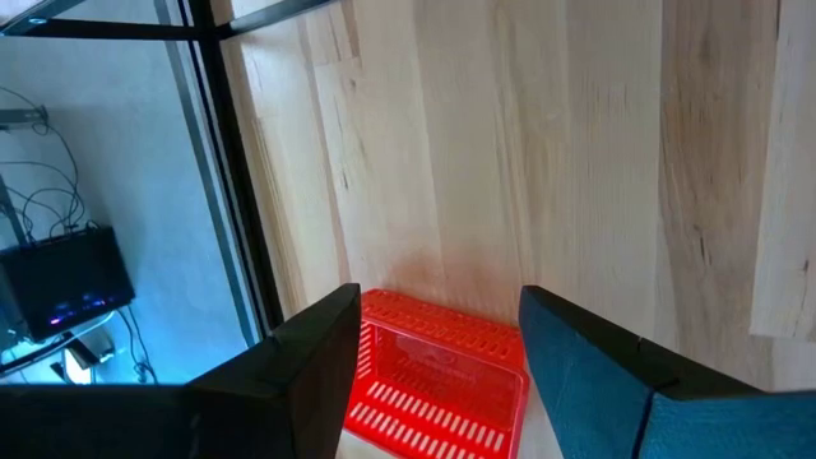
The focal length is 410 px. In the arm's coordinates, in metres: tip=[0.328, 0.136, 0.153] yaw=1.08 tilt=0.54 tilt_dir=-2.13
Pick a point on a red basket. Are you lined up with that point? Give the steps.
Red basket: pixel (437, 402)
Going straight down, the gripper lands at: (571, 190)
Error right in the picture ≈ -0.085 m
Error up in the picture ≈ -0.186 m
Picture right, in the arm's axes = (cos(yaw), sin(yaw)) = (cos(1.08), sin(1.08)) = (0.471, 0.882)
Picture up, in the arm's axes = (-sin(yaw), cos(yaw)) = (-0.882, 0.471)
Move = error right * picture right + error up * picture up = -0.085 * (0.471, 0.882) + (-0.186) * (-0.882, 0.471) = (0.124, -0.163) m
Target = tip + move = (0.328, 0.136) + (0.124, -0.163) = (0.452, -0.027) m
Length of the move = sqrt(0.124^2 + (-0.163)^2) = 0.205 m
Lined up (within 0.02 m)? 0.205 >= 0.02, so no
